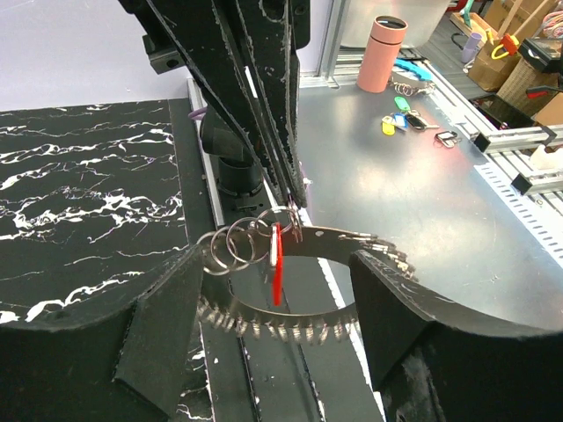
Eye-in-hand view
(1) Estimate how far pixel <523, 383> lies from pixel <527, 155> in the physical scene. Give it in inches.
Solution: about 30.0 inches
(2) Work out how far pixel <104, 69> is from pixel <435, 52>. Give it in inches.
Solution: about 118.7 inches
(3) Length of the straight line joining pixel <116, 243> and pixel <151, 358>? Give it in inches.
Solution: about 15.2 inches
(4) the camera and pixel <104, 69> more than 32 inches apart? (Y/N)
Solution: N
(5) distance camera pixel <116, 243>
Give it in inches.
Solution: about 17.3 inches
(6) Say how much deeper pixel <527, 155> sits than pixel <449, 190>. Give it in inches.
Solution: about 3.4 inches
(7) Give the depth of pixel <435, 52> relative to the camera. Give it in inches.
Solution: about 113.9 inches
